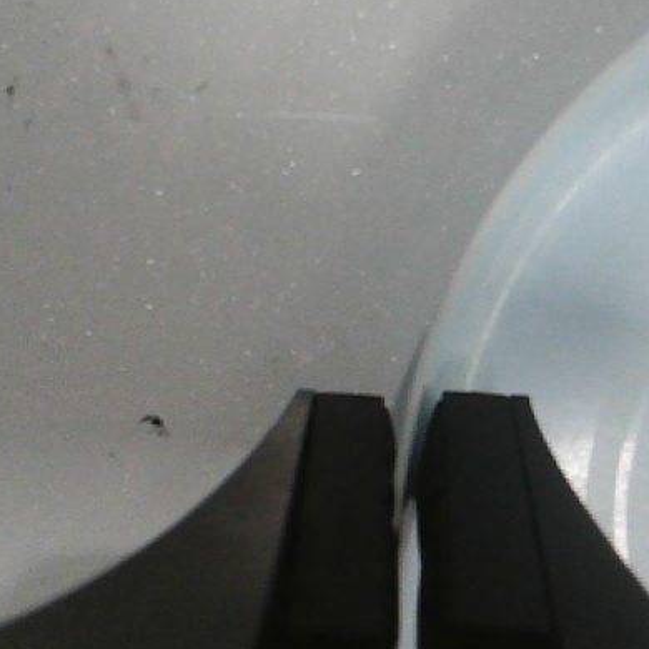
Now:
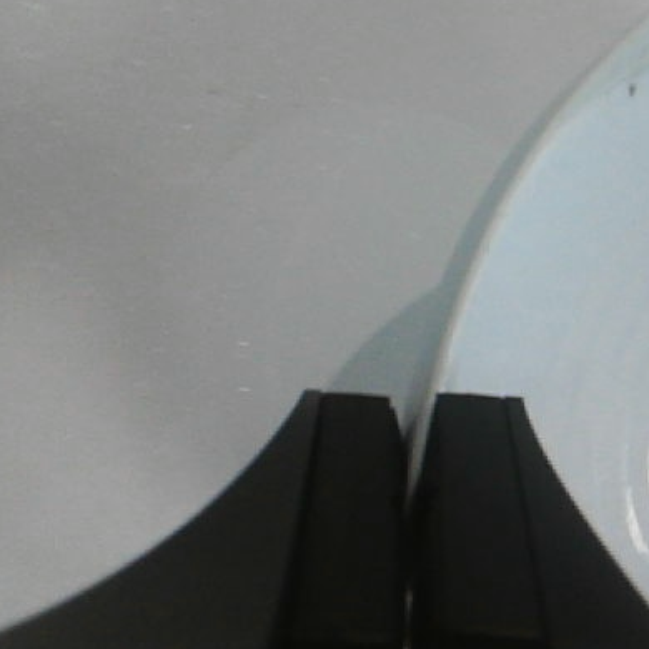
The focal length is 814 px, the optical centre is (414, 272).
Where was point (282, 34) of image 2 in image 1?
out of view
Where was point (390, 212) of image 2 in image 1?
out of view
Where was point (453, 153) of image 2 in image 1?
out of view
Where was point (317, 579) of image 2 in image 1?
on the gripper
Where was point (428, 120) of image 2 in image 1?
out of view
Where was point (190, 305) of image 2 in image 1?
out of view
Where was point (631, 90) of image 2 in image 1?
moved
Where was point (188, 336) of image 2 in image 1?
out of view
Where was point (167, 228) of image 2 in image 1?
out of view
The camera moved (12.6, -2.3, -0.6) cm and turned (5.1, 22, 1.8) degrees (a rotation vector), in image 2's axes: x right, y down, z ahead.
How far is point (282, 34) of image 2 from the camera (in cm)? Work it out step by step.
In image 1: out of view, so can't triangulate
Depth ≈ 19.3 cm
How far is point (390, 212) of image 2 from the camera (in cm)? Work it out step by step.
In image 1: out of view, so can't triangulate
Depth ≈ 20.8 cm
